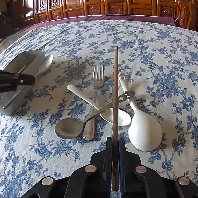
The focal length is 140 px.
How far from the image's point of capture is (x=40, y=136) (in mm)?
240

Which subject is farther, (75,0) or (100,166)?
(75,0)

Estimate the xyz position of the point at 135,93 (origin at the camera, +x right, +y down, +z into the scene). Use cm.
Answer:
(7.4, -1.2, 27.4)

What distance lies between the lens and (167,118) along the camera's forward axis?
0.731ft

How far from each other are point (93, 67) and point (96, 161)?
293 mm

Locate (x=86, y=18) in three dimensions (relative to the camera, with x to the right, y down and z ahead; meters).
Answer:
(-0.139, -0.755, 1.124)

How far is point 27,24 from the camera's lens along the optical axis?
152.5cm

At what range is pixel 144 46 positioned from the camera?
1.315 ft

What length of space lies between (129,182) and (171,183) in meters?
0.026

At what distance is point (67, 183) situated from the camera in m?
0.073

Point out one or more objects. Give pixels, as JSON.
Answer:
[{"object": "brown chopstick", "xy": [115, 82]}]

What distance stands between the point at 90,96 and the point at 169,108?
15.9 centimetres

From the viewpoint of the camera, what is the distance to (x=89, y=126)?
0.773 ft

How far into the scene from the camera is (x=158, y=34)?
1.531 ft

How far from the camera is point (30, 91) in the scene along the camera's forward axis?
334 millimetres

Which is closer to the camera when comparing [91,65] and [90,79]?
[90,79]

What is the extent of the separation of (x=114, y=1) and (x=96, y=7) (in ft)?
0.617

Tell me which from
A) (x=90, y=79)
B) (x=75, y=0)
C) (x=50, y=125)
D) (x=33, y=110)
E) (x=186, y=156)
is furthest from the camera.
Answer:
(x=75, y=0)
